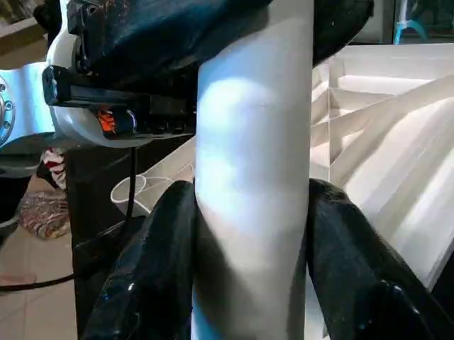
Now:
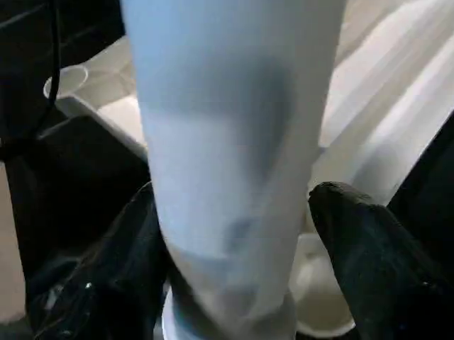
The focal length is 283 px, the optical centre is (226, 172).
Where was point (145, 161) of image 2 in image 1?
hidden
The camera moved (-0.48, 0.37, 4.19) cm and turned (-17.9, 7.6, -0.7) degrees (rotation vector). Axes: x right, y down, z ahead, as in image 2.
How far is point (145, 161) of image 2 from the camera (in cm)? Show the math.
Same point in image 1: hidden, so can't triangulate
Depth ≈ 24.9 cm
